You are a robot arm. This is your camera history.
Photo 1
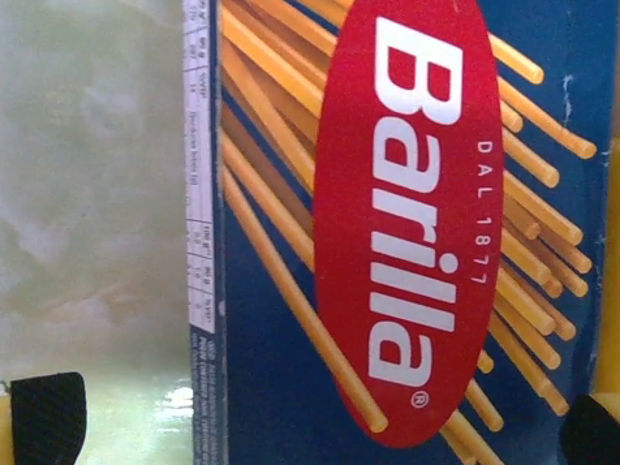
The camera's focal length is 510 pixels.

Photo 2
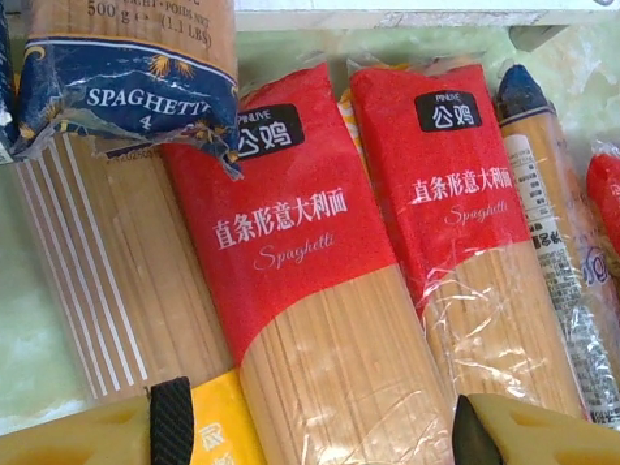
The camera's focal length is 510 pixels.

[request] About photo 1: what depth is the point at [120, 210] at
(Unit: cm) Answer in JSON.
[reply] {"answer_cm": 11.0}
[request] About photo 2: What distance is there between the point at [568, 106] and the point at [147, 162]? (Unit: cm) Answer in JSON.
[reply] {"answer_cm": 31.8}
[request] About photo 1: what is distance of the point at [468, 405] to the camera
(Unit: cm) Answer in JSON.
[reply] {"answer_cm": 9.4}
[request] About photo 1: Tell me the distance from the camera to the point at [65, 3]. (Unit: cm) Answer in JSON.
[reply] {"answer_cm": 10.4}
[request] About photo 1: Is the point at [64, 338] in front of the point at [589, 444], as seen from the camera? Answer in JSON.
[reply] {"answer": false}
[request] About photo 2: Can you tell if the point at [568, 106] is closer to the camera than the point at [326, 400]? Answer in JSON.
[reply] {"answer": false}
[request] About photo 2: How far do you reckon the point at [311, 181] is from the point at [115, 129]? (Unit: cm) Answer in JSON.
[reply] {"answer_cm": 9.1}
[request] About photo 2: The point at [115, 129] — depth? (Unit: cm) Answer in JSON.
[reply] {"answer_cm": 16.3}
